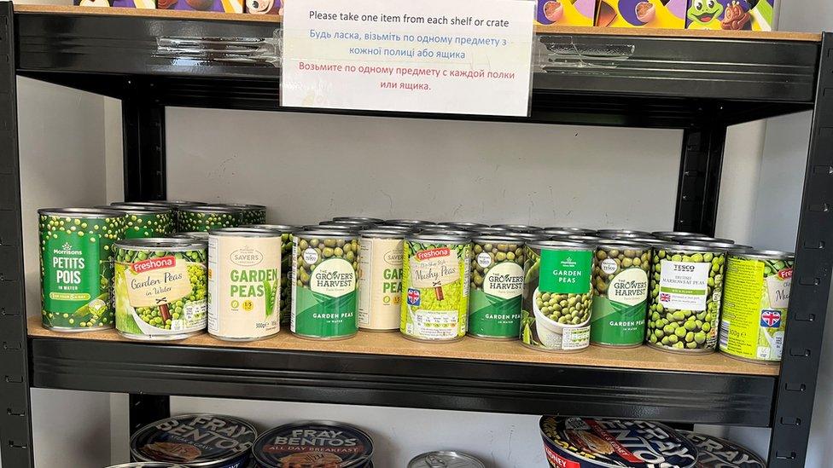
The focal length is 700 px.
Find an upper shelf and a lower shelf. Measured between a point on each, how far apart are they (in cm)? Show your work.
Upper shelf: at (558, 65), depth ~ 63.7 cm
Lower shelf: at (412, 373), depth ~ 67.6 cm
Gap across the image ~ 32.0 cm
Depth gap = 67.6 - 63.7 = 3.9 cm
Distance = sqrt(gap across the image**2 + depth gap**2) = sqrt(32.0**2 + 3.9**2) = 32.2 cm
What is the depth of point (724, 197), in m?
0.96
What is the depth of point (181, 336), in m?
0.68
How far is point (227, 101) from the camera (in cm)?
94.4
